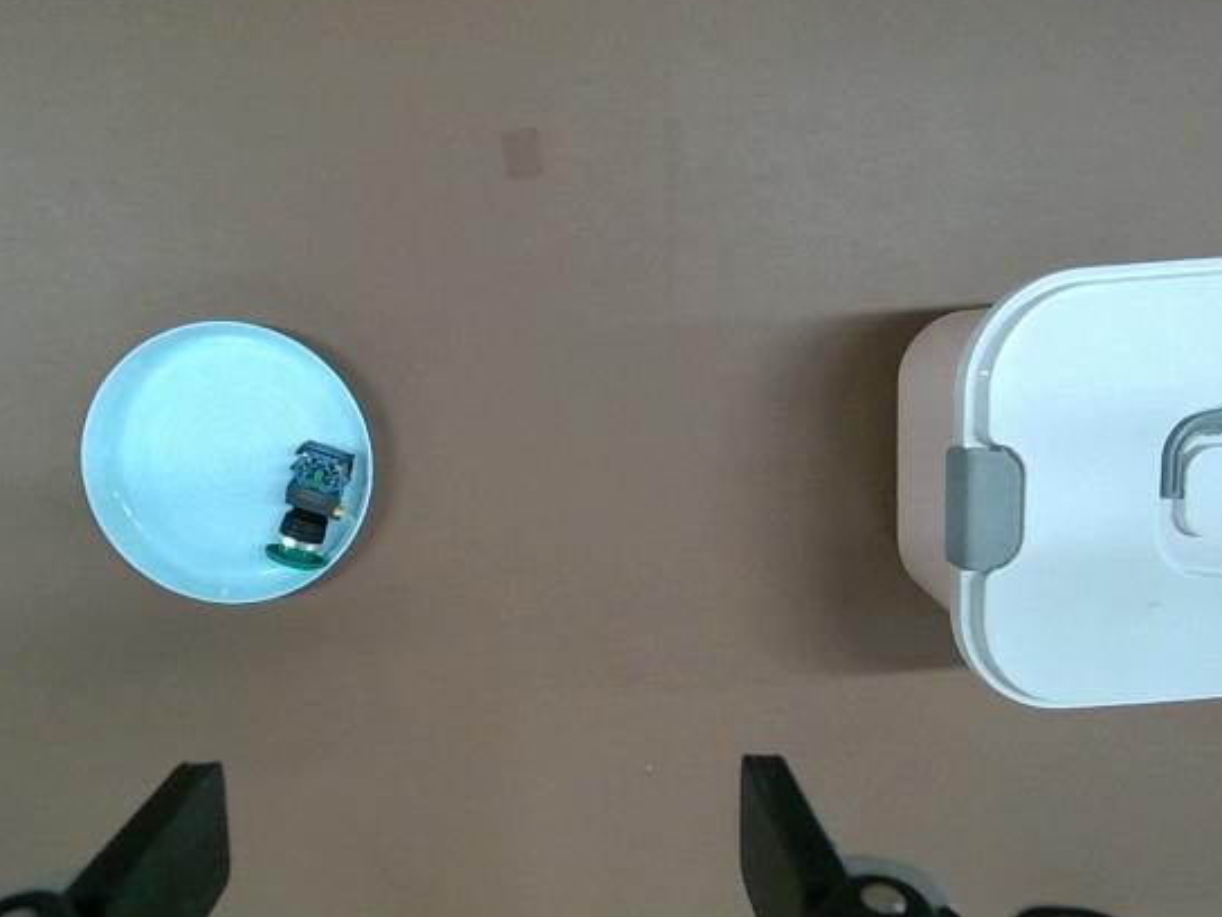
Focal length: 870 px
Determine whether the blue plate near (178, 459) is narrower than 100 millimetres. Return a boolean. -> False
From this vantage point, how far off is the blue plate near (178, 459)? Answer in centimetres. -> 57.3 centimetres.
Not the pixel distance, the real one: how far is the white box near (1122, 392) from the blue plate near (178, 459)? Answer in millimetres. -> 552 millimetres.
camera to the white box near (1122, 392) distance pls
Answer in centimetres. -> 43.6 centimetres.
